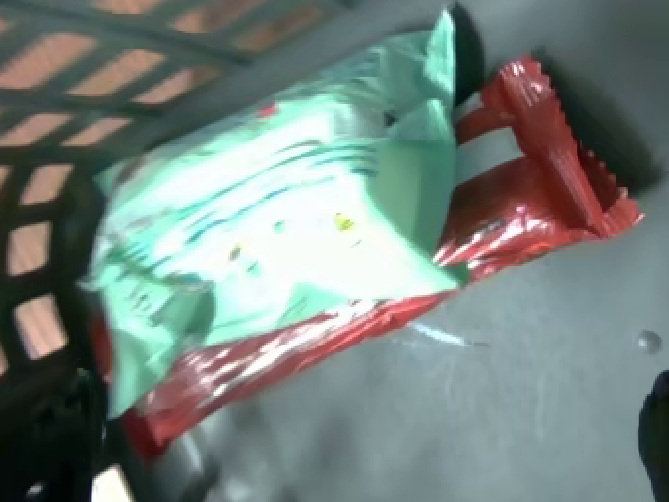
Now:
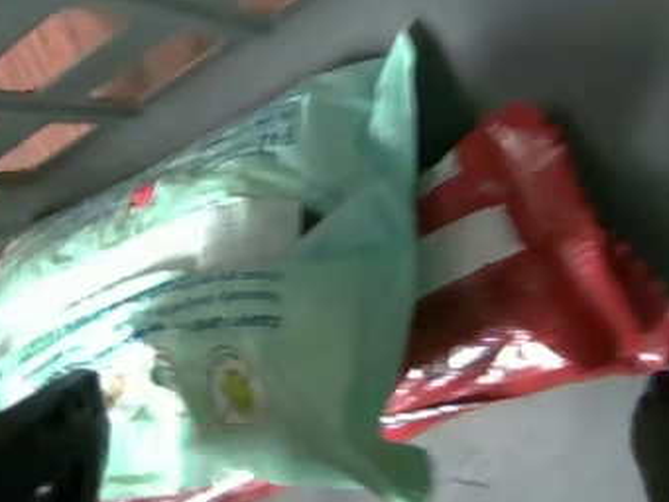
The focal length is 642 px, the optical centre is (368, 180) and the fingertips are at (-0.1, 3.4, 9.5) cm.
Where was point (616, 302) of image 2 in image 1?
[584, 188]
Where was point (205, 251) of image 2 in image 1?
[324, 134]
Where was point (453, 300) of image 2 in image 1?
[476, 189]
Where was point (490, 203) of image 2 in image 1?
[501, 125]
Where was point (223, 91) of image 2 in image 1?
[316, 50]
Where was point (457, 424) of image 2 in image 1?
[471, 296]
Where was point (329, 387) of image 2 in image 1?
[404, 223]
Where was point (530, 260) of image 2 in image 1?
[527, 163]
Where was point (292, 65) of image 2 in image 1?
[367, 33]
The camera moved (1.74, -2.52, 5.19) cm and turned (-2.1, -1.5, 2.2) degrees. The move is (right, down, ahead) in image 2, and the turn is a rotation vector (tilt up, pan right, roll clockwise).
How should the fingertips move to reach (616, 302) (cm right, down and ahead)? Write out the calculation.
Same point in image 1: (584, 188)
Lens distortion: small
Without the rotation = (584, 188) rotated by (2.1, 1.5, -2.2) degrees = (603, 156)
Disparity in y = 156 - 302 = -146 px
Pixels from centre = 156 - 180 = -24 px
Depth = (focal length * move down - pixels from centre * move ahead) / disparity = (642 * (-2.52) - (-24) * 5.19) / (-146) = (-1617.84 - (-124.56)) / (-146) = -1493.28 / (-146) = 10.2 cm
Right of the camera = (x - centre x) * depth / focal length = (616 - 368) * 10.2 / 642 = 3.9 cm
Down from the camera = (y - centre y) * depth / focal length = (302 - 180) * 10.2 / 642 = 1.9 cm
Offset = (right, down, depth) - fingertips = (3.9, 1.9, 10.2) - (-0.1, 3.4, 9.5) = (4.0, -1.5, 0.7) cm
Would the fingertips close on that exact spot? maybe
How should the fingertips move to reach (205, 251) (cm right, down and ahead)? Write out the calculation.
Same point in image 1: (324, 134)
Lens distortion: small
Without the rotation = (324, 134) rotated by (2.1, 1.5, -2.2) degrees = (339, 112)
Disparity in y = 112 - 251 = -139 px
Pixels from centre = 112 - 180 = -68 px
Depth = (focal length * move down - pixels from centre * move ahead) / disparity = (642 * (-2.52) - (-68) * 5.19) / (-139) = (-1617.84 - (-352.92)) / (-139) = -1264.92 / (-139) = 9.1 cm
Right of the camera = (x - centre x) * depth / focal length = (205 - 368) * 9.1 / 642 = -2.3 cm
Down from the camera = (y - centre y) * depth / focal length = (251 - 180) * 9.1 / 642 = 1.0 cm
Offset = (right, down, depth) - fingertips = (-2.3, 1.0, 9.1) - (-0.1, 3.4, 9.5) = (-2.2, -2.4, -0.4) cm
Would the fingertips close on that exact spot? no
